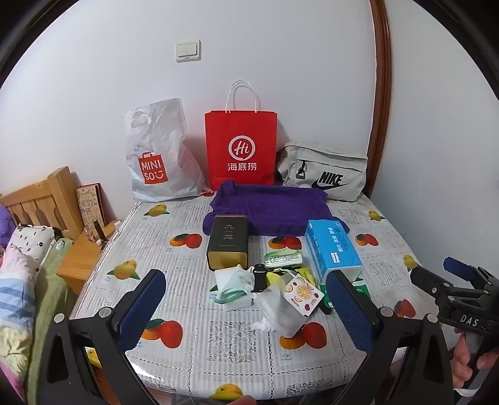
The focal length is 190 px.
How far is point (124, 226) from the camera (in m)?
0.48
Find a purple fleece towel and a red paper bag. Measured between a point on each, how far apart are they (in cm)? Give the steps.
Purple fleece towel: pixel (276, 210), depth ≈ 57.2 cm
Red paper bag: pixel (241, 141), depth ≈ 57.1 cm
Gap across the image ≈ 24.2 cm
Depth gap = 57.2 - 57.1 = 0.1 cm
Total distance = √(gap across the image² + depth gap²) = √(24.2² + 0.1²) = 24.2 cm
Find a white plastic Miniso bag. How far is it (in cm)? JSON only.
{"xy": [163, 168], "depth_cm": 50.7}
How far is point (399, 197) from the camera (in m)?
0.61
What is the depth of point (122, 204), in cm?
77.1
